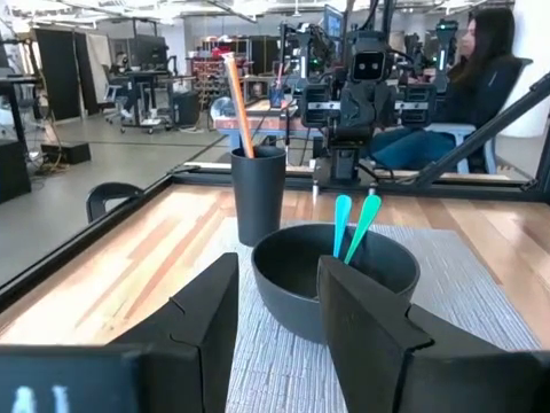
Estimate depth: the surface at [198, 124]. No need to be exact.
503 centimetres, roughly.
Please identify which of the person at pixel [478, 69] and the black cup at pixel [258, 196] is nearest the camera.
Looks like the black cup.
From the camera's point of view, how much farther is the surface at [205, 166] than the surface at [320, 382]? No need to be exact.
57 centimetres, approximately.
Depth ordering question: the surface at [432, 219] in front of the surface at [275, 374] relative to the camera? Yes or no?
no
Depth reading at the surface at [478, 289]? No need to be exact.
The camera is 44 centimetres from the surface at [478, 289].
the depth at the surface at [18, 158]? No need to be exact.
Roughly 279 centimetres.
